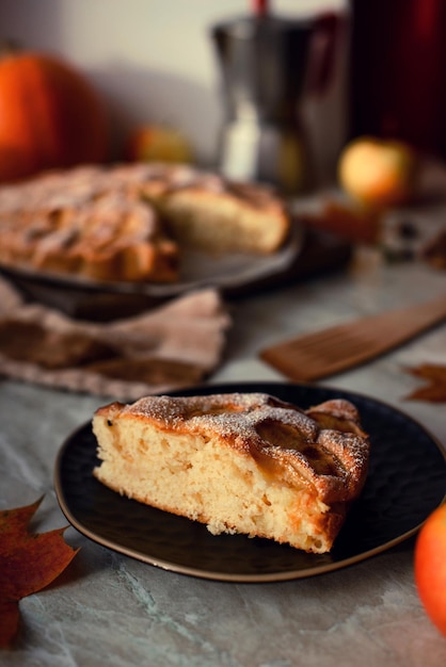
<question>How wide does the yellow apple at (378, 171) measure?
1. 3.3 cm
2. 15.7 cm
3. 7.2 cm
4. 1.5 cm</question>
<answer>3</answer>
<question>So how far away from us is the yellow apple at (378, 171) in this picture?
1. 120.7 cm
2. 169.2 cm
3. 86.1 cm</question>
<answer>1</answer>
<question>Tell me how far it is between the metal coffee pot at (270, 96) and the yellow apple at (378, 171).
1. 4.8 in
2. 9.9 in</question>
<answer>1</answer>
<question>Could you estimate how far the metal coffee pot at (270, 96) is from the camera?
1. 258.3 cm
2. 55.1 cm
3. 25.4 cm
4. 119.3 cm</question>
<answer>4</answer>
